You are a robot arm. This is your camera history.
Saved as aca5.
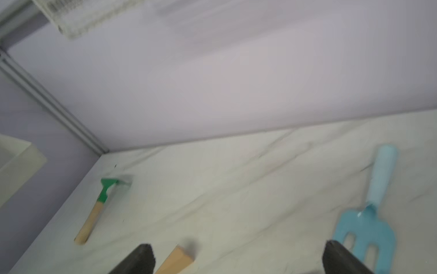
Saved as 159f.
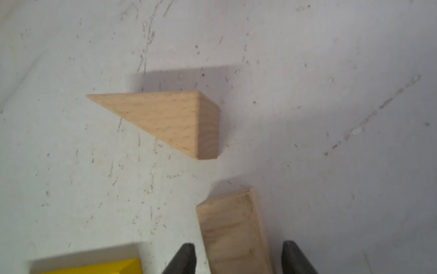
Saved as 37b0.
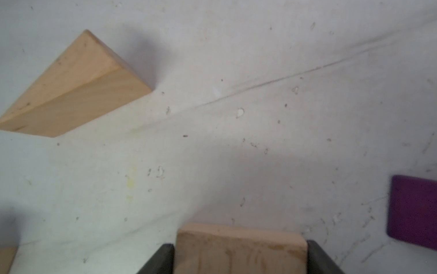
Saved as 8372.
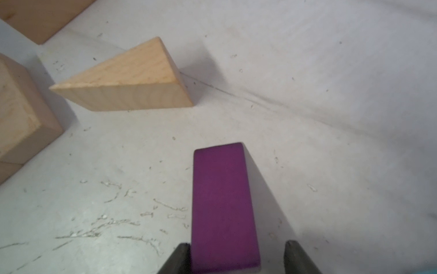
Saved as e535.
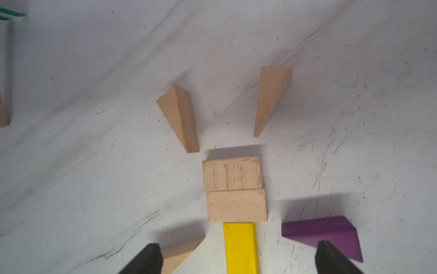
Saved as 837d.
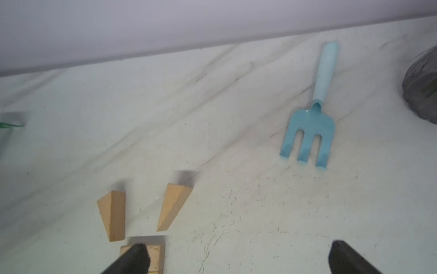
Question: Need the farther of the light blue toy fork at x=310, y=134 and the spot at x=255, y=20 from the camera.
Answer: spot at x=255, y=20

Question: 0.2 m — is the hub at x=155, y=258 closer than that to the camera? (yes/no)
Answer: no

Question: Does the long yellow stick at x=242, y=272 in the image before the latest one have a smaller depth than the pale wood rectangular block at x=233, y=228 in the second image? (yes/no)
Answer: no

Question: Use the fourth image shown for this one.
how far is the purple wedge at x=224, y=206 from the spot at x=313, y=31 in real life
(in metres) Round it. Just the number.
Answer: 0.12

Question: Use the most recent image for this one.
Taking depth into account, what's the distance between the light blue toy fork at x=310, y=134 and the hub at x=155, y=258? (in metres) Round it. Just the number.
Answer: 0.27

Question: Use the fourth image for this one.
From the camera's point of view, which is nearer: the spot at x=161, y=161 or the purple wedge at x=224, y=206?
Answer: purple wedge at x=224, y=206

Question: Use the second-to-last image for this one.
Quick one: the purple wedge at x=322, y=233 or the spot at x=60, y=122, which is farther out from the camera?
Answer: spot at x=60, y=122

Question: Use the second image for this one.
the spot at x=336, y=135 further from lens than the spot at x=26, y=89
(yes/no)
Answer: no

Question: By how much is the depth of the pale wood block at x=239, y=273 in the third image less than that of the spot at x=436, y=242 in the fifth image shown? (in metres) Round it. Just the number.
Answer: 0.07

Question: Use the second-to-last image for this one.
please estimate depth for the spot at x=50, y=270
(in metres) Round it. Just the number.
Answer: 0.28

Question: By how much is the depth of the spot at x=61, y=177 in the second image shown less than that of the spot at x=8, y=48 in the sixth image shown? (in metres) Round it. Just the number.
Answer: 0.34

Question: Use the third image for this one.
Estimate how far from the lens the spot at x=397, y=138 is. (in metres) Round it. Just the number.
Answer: 0.09

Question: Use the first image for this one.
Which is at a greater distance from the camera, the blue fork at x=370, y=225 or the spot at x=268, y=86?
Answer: spot at x=268, y=86

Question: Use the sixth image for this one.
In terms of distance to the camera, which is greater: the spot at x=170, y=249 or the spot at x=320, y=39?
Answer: spot at x=320, y=39

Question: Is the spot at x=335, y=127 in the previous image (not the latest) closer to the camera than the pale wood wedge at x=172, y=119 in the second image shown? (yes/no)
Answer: no

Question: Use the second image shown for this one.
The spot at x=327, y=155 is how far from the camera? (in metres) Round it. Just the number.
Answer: 0.09

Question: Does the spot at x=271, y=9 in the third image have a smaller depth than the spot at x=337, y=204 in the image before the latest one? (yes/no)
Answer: yes

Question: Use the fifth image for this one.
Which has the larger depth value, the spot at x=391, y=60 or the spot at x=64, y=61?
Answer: spot at x=64, y=61

